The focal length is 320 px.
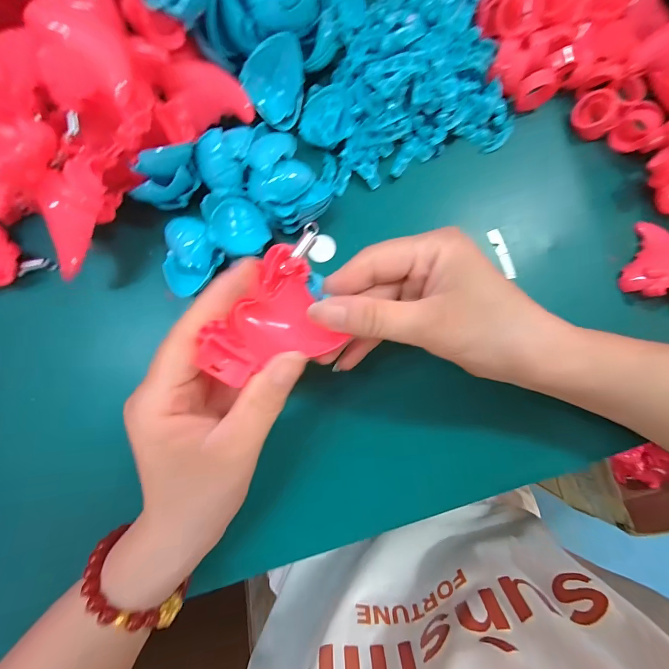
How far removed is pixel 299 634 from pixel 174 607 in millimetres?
120

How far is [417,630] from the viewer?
20.7 centimetres

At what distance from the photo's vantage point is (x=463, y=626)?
0.184 m

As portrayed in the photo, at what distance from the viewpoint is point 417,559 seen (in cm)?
26.5

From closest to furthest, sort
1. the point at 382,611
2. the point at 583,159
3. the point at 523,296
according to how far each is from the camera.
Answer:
the point at 523,296 < the point at 382,611 < the point at 583,159

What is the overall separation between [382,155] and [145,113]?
15.7cm

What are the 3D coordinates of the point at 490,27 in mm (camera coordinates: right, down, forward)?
(112, -220, 228)

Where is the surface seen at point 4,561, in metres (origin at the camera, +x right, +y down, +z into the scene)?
(-0.318, 0.219, 0.307)

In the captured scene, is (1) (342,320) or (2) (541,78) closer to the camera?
(1) (342,320)

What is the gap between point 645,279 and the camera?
0.229 meters

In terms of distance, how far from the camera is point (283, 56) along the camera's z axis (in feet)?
0.713

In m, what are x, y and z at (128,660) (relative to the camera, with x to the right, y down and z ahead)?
(-0.130, 0.205, 0.200)

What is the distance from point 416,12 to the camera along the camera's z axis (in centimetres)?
22.3

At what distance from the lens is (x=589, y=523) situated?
705 mm

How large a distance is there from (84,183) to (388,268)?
0.178 metres

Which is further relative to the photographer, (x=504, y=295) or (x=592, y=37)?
(x=592, y=37)

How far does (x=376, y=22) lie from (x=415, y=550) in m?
0.417

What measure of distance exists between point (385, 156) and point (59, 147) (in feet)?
0.686

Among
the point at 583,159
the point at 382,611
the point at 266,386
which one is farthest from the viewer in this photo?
the point at 583,159

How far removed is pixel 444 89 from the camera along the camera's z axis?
0.725 feet

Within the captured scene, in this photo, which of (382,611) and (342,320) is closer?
(342,320)

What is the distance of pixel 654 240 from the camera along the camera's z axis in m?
0.238

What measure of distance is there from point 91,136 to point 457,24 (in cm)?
25.3
